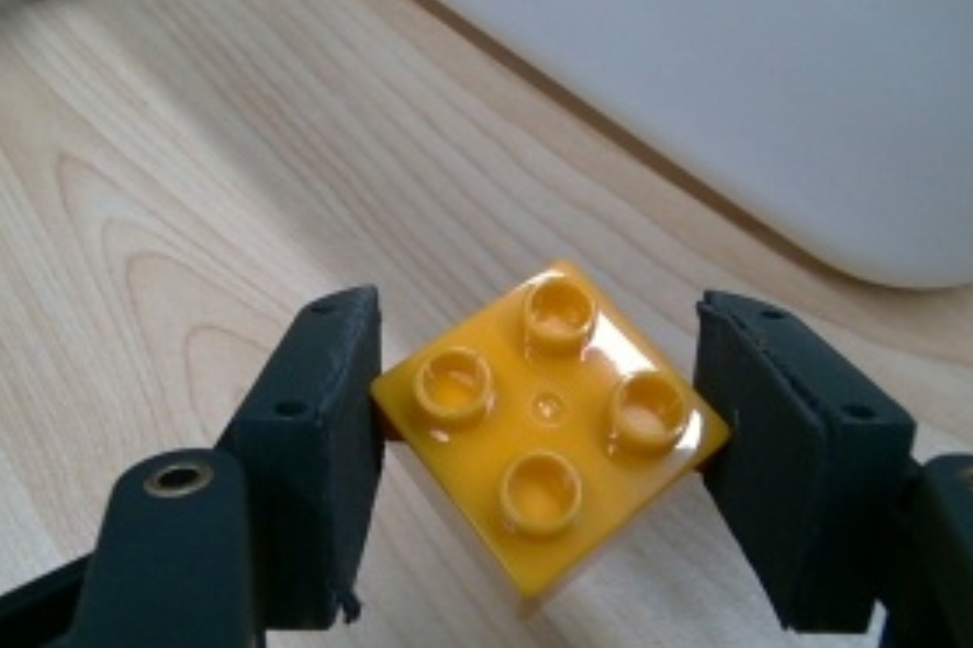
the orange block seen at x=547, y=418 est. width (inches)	1.2
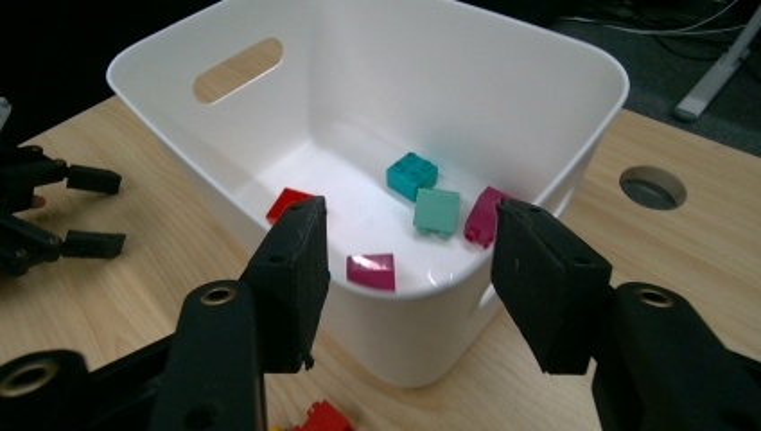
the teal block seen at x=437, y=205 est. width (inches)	1.2
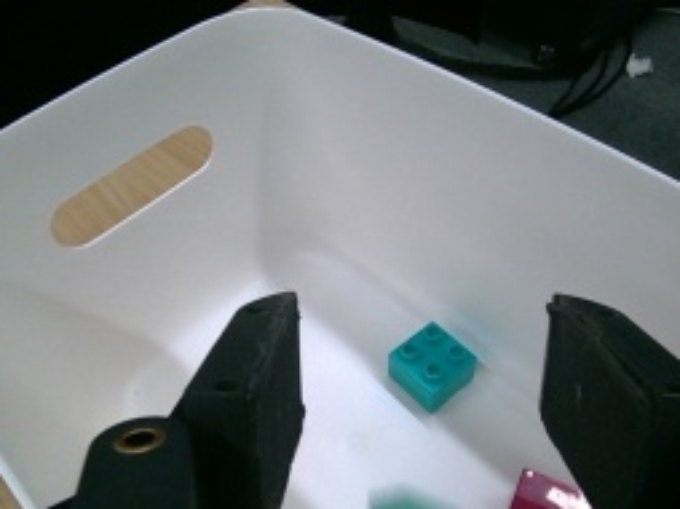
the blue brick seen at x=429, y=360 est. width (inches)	1.3
